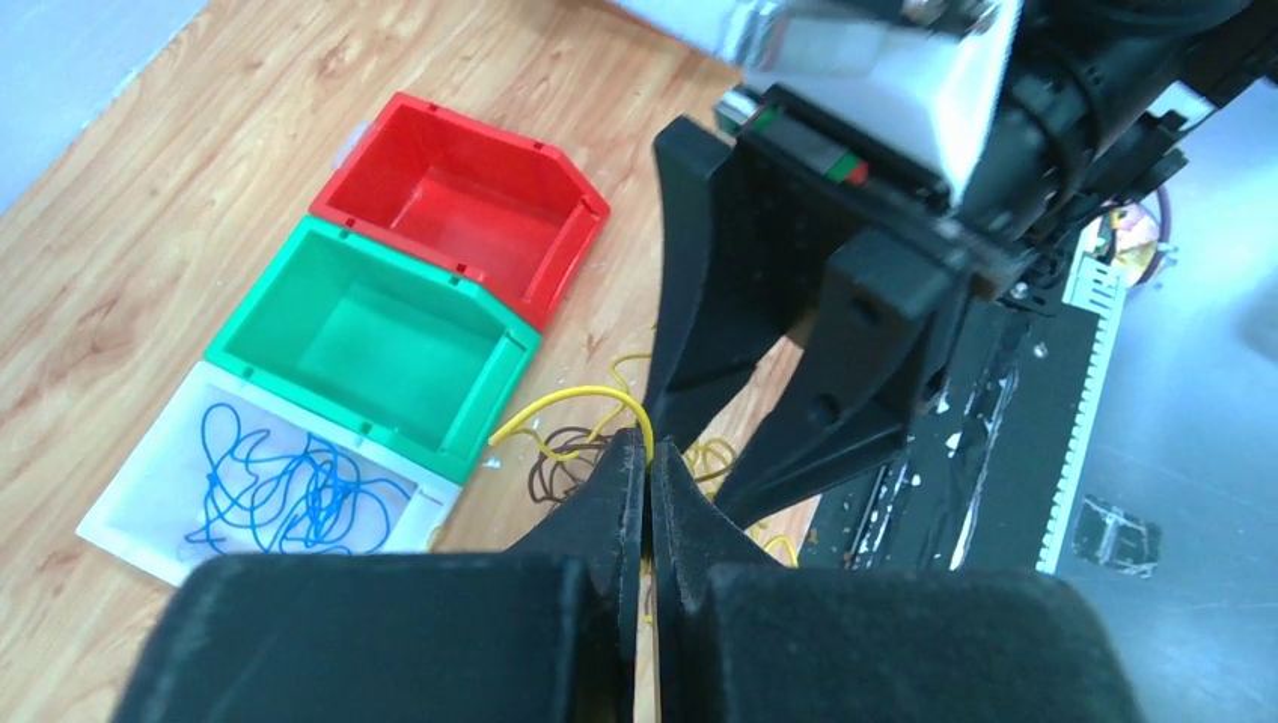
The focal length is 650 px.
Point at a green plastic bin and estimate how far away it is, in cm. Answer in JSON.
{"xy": [365, 335], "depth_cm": 50.8}
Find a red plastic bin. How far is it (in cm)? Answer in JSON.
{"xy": [458, 192], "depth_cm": 55.2}
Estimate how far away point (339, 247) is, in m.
0.461
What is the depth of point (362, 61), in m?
0.601
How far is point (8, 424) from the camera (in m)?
0.481
